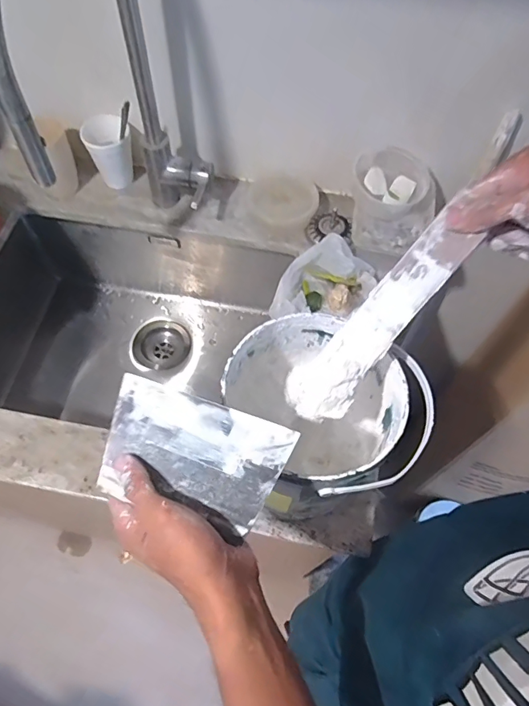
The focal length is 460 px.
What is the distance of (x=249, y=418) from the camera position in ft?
1.12

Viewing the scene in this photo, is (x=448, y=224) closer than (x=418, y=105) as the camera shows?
Yes

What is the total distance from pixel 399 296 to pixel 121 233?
60.4 cm

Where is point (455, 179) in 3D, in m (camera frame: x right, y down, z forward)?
(0.298, -0.267, 0.768)

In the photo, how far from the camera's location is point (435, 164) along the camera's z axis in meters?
0.77

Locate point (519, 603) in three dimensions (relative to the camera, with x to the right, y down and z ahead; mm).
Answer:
(152, 150, 263)

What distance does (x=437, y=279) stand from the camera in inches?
15.21

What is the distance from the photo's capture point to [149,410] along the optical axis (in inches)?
13.72

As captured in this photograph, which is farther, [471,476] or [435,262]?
[471,476]

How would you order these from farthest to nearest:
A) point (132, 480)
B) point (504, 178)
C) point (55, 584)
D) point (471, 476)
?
point (55, 584) → point (471, 476) → point (504, 178) → point (132, 480)

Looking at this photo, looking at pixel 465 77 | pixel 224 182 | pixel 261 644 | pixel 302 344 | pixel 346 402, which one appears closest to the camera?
pixel 261 644

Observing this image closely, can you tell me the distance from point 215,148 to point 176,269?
0.22m

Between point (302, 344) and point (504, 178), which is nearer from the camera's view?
point (504, 178)

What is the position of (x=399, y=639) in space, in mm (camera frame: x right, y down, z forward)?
(109, 231, 348)

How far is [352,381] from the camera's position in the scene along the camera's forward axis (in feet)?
1.34

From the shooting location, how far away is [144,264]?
906 millimetres

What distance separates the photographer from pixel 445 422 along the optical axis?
1.03m

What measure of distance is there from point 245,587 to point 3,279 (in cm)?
95.5

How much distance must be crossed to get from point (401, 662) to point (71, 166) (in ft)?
2.78

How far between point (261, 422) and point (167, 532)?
0.345 feet

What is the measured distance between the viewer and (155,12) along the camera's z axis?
0.68 metres

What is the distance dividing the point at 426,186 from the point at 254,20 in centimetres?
32.9

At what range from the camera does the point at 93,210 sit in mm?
798
